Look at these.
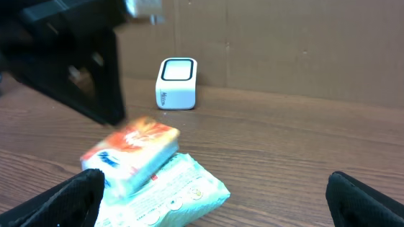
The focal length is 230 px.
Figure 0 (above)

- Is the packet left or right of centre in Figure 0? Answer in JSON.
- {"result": "left"}
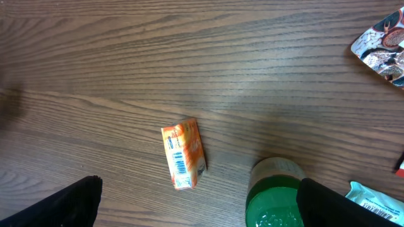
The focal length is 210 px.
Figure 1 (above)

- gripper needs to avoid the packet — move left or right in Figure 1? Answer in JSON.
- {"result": "left"}
